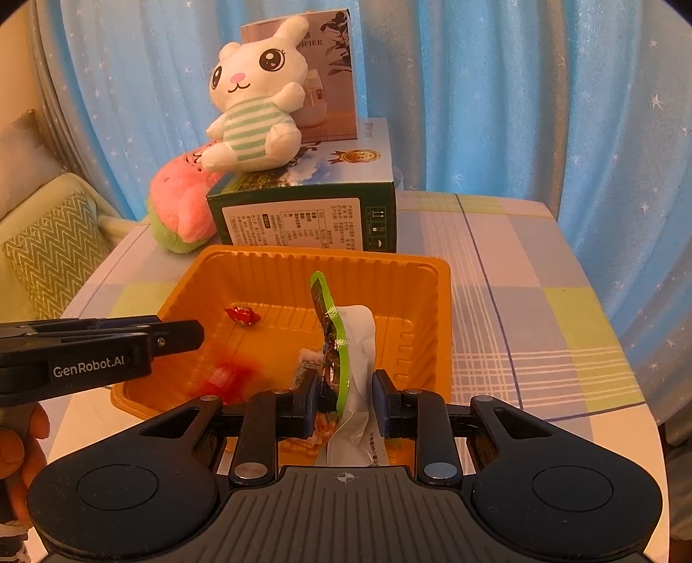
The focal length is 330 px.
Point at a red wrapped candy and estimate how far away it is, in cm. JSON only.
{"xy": [243, 315], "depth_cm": 32.9}
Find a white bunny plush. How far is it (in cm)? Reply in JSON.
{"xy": [255, 108], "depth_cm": 28.0}
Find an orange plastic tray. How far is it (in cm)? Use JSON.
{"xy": [268, 277], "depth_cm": 34.3}
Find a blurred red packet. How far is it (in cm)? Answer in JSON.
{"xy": [227, 376], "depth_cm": 28.6}
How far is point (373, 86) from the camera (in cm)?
43.7
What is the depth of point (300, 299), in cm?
34.9
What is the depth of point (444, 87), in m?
0.465
